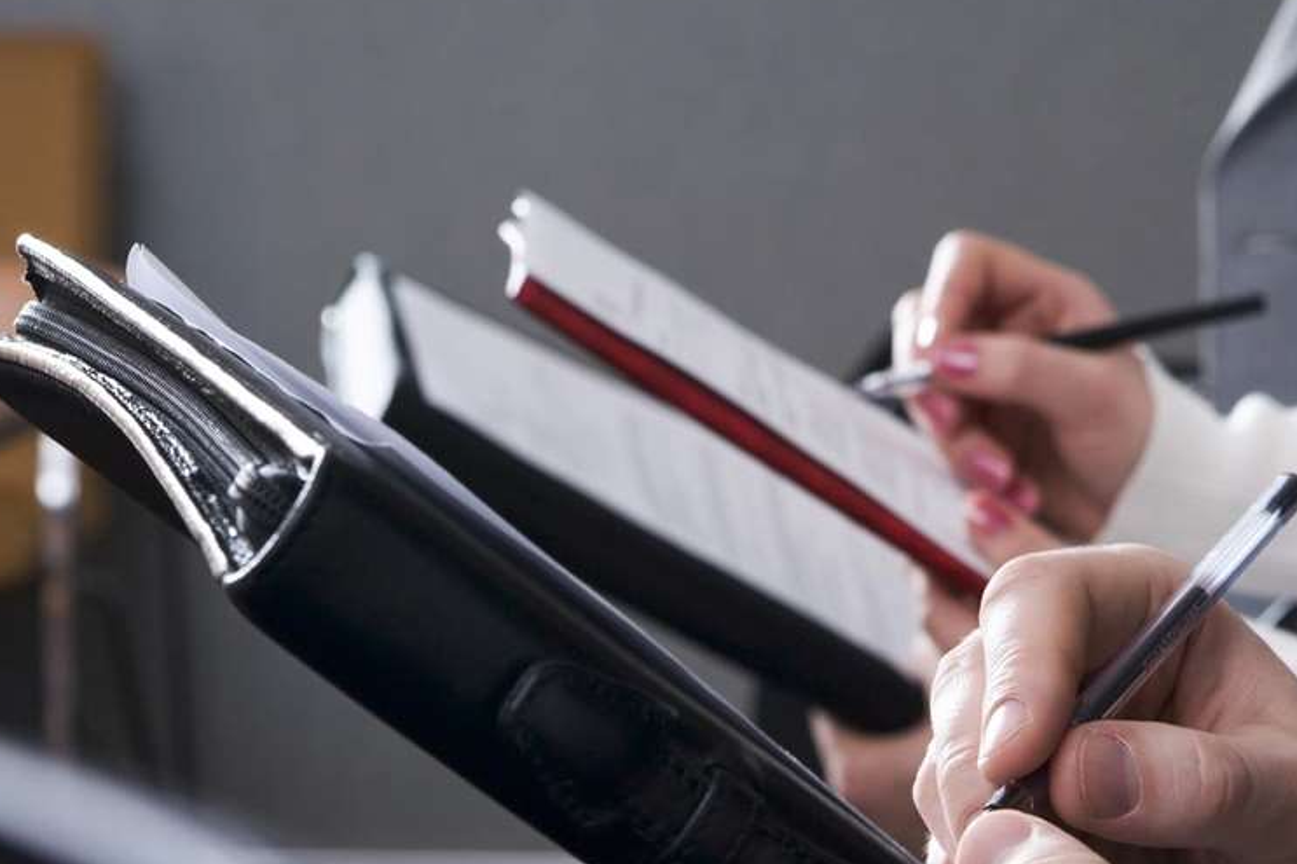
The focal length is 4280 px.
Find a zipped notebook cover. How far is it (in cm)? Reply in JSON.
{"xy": [510, 672], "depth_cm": 74.4}
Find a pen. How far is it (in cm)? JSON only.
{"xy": [1086, 339], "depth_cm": 136.8}
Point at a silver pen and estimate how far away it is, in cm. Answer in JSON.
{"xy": [1172, 624], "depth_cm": 89.6}
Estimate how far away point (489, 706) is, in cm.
74.5
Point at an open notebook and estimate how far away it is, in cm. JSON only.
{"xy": [634, 496], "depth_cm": 119.9}
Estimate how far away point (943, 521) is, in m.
1.305
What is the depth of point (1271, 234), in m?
1.617
